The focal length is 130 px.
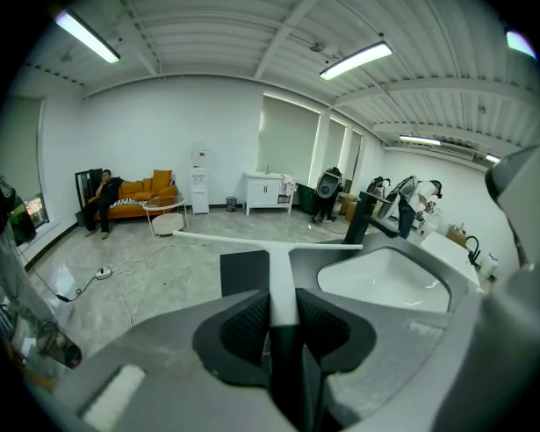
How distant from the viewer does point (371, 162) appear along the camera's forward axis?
365.1cm

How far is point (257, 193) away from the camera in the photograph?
2448 millimetres

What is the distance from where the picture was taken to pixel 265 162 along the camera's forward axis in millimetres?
2782

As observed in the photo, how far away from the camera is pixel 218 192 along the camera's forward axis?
2632mm

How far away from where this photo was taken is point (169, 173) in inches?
82.60

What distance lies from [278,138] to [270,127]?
29.3cm

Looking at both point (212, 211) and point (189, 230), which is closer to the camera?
point (189, 230)

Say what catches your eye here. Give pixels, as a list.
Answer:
- blade (255, 241)
- handle (282, 289)
- orange sofa (134, 189)

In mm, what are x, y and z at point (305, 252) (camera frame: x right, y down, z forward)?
(95, 99, 341)

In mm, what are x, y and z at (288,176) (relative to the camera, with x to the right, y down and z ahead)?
(354, -763, 2505)

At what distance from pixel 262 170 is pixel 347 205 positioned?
2.216m

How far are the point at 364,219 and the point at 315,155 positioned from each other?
329.2 centimetres

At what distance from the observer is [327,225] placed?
2.480 meters

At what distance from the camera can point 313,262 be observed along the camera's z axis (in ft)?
0.981

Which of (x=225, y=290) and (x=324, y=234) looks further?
(x=324, y=234)

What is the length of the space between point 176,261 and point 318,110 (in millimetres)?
3968

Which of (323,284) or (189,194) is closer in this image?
(323,284)

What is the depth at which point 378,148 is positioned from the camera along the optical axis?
3526mm
